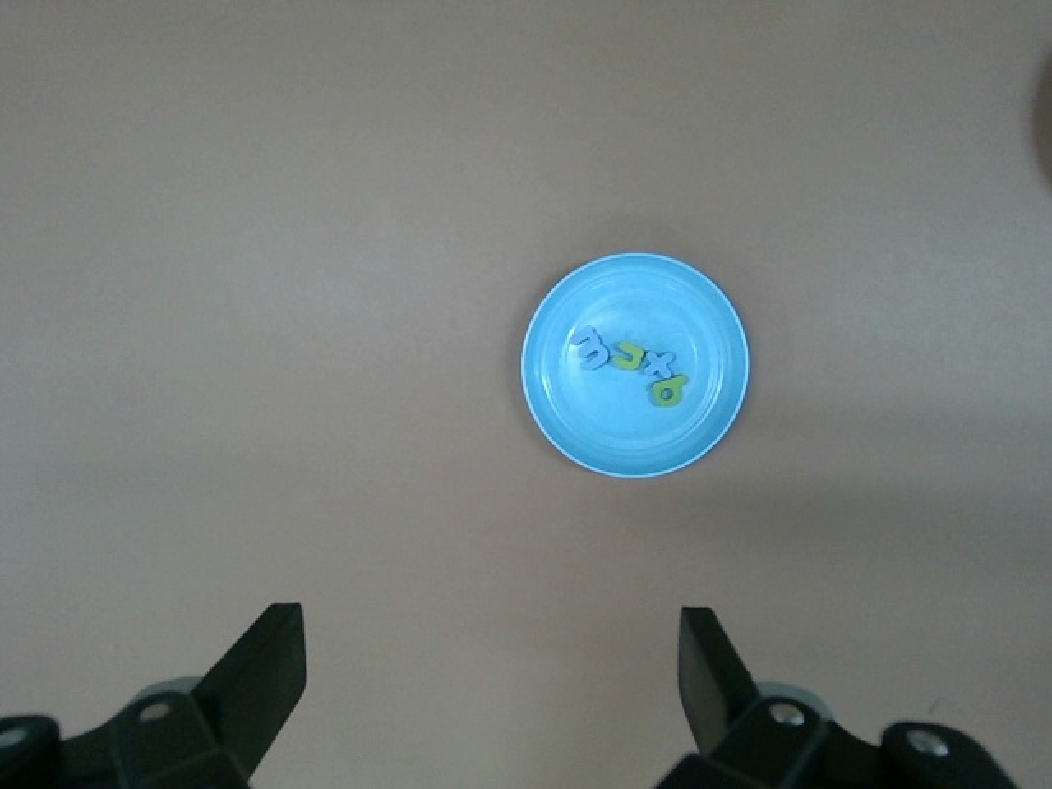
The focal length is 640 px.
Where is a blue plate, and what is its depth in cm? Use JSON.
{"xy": [633, 349], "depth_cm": 57.8}
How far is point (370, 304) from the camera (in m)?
0.605
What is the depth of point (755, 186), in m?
0.567
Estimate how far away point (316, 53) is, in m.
0.588
